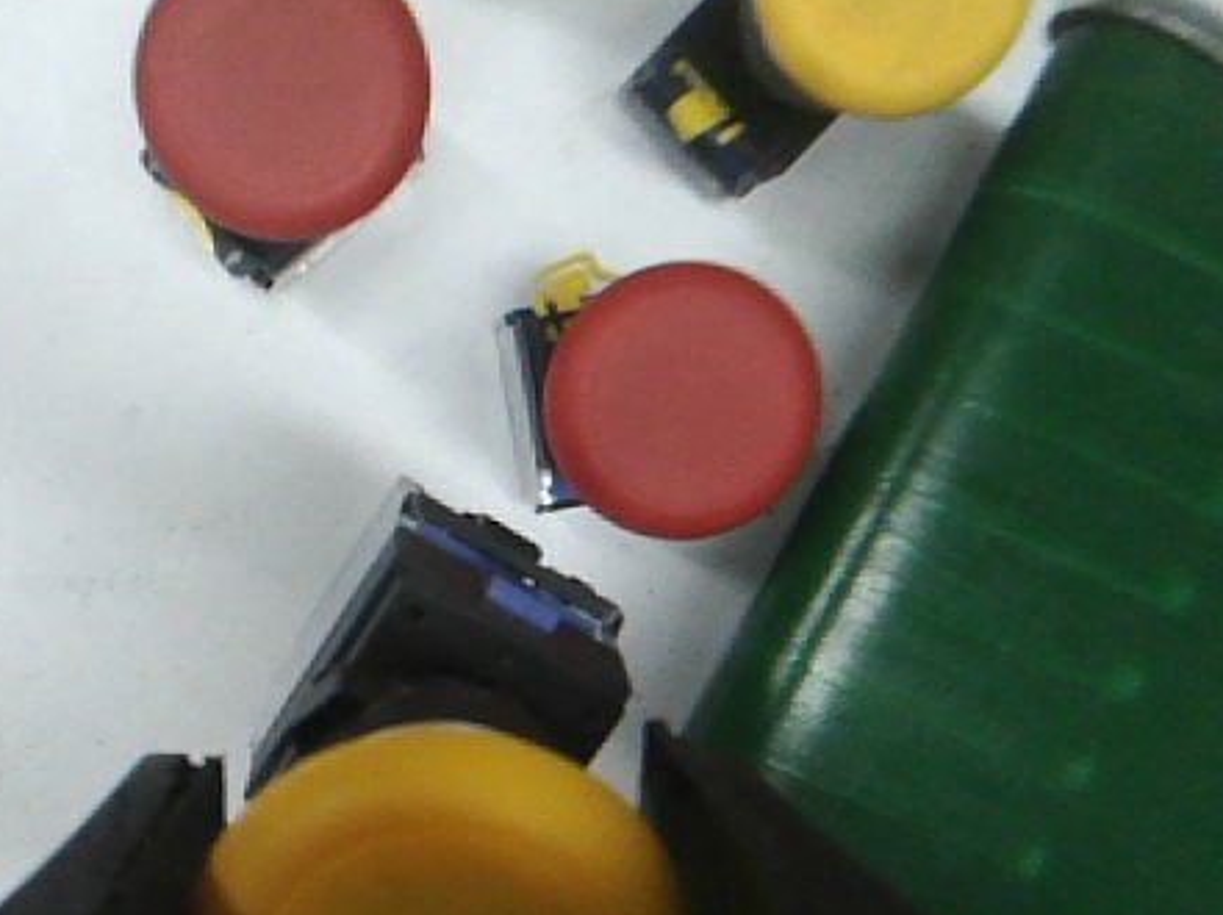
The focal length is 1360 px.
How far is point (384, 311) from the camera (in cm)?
25.6
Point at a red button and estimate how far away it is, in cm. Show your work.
Position in the image: (686, 370)
Edge pixels: (547, 400), (819, 400)
Apparent span = 819 - 547 = 272 px
Real span ≈ 3.7 cm
Depth = focal length * real span / apparent span = 1360 * 3.7 / 272 = 18.5 cm
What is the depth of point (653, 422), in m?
0.185
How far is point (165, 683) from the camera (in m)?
0.262
